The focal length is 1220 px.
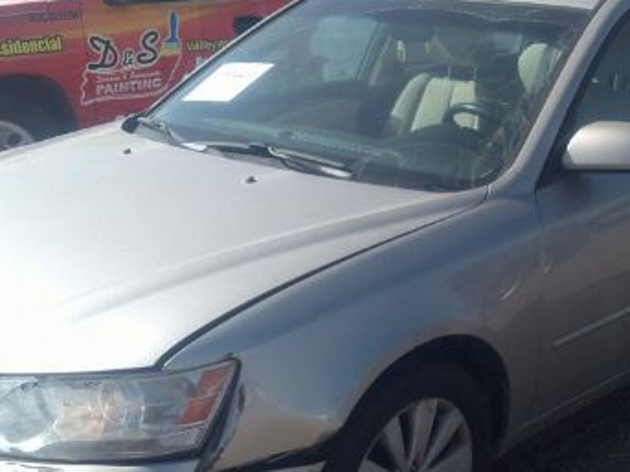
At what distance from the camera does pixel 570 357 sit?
378 centimetres

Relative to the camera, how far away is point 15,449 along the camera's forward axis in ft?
9.23

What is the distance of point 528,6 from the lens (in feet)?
13.6

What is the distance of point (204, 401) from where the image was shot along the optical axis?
2797mm

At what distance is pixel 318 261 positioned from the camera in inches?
123

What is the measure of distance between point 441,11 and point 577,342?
129 centimetres

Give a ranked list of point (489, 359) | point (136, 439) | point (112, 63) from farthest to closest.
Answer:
point (112, 63)
point (489, 359)
point (136, 439)

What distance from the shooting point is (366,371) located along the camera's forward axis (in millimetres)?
2995

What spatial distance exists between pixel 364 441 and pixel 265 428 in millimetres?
322

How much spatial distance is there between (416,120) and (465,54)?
1.07 feet

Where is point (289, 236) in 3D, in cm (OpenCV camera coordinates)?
(-7, 0, 327)

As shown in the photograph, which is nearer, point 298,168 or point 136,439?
point 136,439

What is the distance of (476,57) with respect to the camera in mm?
4056

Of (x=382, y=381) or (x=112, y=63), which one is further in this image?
(x=112, y=63)

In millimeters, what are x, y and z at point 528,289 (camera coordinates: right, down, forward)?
(624, 156, 3516)

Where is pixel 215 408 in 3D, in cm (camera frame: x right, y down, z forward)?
(-22, 40, 280)

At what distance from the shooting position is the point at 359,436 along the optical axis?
3030 mm

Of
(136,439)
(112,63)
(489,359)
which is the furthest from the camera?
(112,63)

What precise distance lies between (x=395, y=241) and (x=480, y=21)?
1217mm

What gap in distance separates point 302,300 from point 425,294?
38 cm

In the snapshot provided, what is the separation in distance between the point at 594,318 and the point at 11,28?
4.47 meters

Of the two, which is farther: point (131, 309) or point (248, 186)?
point (248, 186)

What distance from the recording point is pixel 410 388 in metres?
3.15
